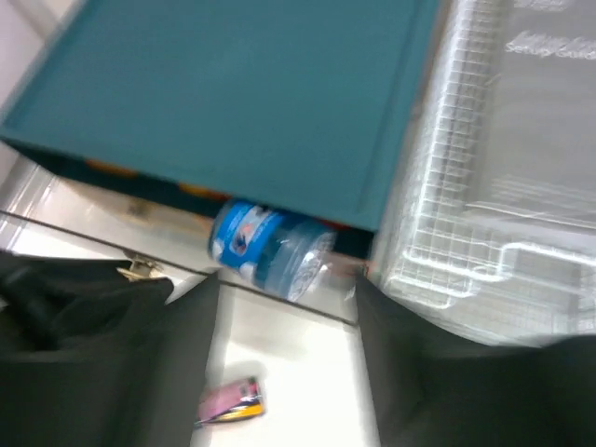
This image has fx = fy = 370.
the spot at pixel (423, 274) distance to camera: 30 centimetres
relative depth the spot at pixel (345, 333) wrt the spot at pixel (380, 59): 15 centimetres
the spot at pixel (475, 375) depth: 5 centimetres
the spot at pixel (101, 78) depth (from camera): 32 centimetres
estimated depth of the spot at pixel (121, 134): 29 centimetres
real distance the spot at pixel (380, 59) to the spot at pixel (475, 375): 29 centimetres
